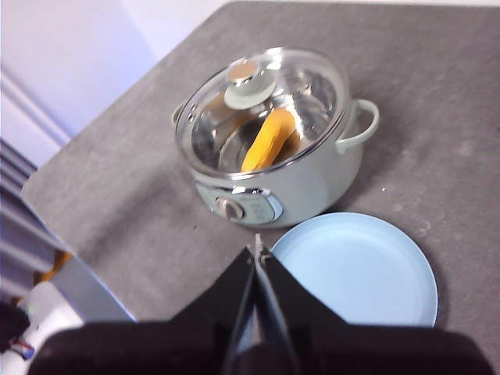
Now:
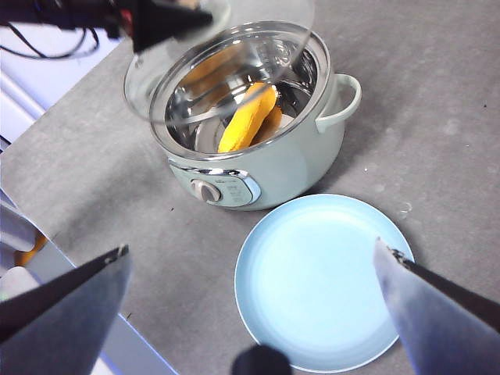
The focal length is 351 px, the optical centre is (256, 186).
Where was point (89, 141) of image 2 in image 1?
[115, 163]
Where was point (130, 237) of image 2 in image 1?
[154, 255]
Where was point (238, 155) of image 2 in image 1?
[261, 175]
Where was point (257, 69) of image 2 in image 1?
[278, 95]
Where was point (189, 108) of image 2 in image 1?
[214, 131]
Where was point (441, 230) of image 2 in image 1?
[460, 247]
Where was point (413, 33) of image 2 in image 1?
[426, 61]
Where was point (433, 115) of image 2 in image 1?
[448, 137]
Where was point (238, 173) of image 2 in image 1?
[261, 191]
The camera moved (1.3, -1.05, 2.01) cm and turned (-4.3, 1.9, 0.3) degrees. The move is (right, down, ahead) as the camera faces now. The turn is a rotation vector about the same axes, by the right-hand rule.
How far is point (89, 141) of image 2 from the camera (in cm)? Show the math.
Match in image 1: (115, 163)
Lens distortion: small
With the camera's turn undone = (115, 163) rotated by (4.3, -1.9, -0.3) degrees = (100, 137)
Shift in x = 100 - 89 = 11 px
Pixels from centre = 100 - 256 = -156 px
Depth = (focal length * move right - pixels from centre * move ahead) / shift = (351 * 1.3 - (-156) * 2.01) / 11 = (456.3 - (-313.56)) / 11 = 769.86 / 11 = 70.0 cm
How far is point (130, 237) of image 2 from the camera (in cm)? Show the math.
Match in image 1: (154, 255)
Lens distortion: small
With the camera's turn undone = (154, 255) rotated by (4.3, -1.9, -0.3) degrees = (143, 229)
Shift in x = 143 - 130 = 13 px
Pixels from centre = 143 - 256 = -113 px
Depth = (focal length * move right - pixels from centre * move ahead) / shift = (351 * 1.3 - (-113) * 2.01) / 13 = (456.3 - (-227.13)) / 13 = 683.43 / 13 = 52.6 cm
